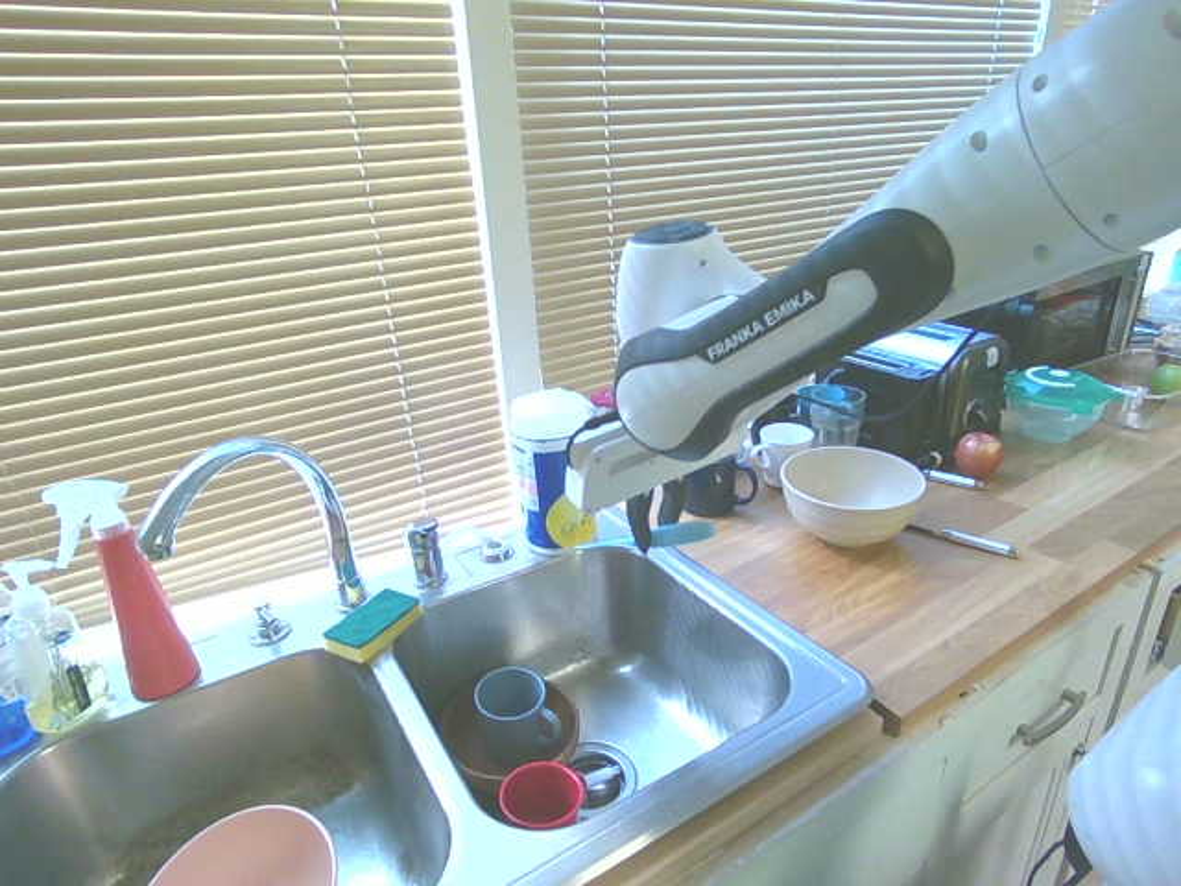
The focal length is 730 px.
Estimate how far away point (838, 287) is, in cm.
41.4
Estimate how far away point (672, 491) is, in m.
0.75
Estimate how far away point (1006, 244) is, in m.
0.38
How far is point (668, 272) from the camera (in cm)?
57.5
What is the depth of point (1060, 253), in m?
0.38
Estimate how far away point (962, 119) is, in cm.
39.7
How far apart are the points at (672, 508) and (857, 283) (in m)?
0.40
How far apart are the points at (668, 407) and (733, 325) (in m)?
0.07
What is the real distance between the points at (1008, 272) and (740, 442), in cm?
38.1
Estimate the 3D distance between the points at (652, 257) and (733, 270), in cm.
6.4
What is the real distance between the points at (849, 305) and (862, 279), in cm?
1.6
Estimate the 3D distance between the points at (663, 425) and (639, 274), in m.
0.14
